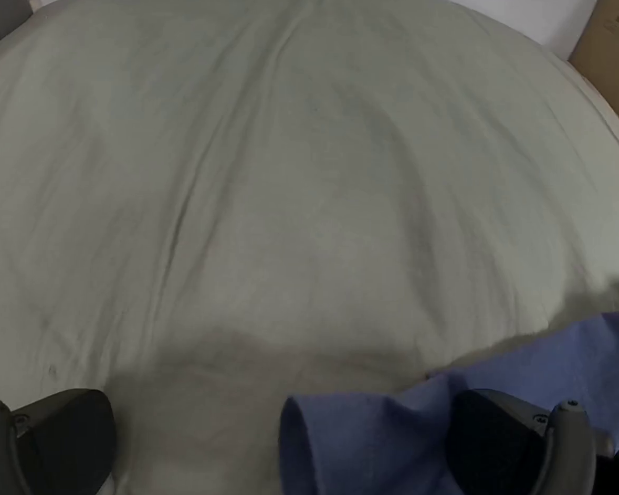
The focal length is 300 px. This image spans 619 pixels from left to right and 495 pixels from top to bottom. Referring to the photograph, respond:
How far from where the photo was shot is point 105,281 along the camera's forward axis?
3.32 inches

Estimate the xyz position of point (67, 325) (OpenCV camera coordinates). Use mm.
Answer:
(-79, 26, 74)

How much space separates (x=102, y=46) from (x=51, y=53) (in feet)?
0.262

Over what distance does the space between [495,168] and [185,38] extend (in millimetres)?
236

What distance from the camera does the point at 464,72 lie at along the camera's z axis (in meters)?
0.216

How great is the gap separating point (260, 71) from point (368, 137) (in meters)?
0.081

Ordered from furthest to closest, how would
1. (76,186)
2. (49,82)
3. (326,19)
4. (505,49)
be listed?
(505,49)
(326,19)
(49,82)
(76,186)

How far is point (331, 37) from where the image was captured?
8.10 inches

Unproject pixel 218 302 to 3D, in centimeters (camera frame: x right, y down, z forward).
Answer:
(-2.8, 1.7, 8.7)

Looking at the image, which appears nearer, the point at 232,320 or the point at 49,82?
the point at 232,320

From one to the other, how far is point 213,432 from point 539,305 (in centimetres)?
13.3

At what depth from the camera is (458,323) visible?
0.313 ft

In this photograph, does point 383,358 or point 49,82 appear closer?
point 383,358

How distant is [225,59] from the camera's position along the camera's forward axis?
166 millimetres

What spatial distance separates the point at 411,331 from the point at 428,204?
0.184 ft

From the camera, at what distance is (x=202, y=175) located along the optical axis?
0.112 metres

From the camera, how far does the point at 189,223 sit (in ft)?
0.328

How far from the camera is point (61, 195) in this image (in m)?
0.098

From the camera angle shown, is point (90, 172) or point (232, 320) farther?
point (90, 172)

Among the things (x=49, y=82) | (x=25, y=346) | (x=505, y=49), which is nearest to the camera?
(x=25, y=346)

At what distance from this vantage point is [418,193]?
0.123m

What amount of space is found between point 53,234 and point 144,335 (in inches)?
2.42

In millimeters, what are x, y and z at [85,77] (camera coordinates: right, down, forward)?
(-155, -124, 149)
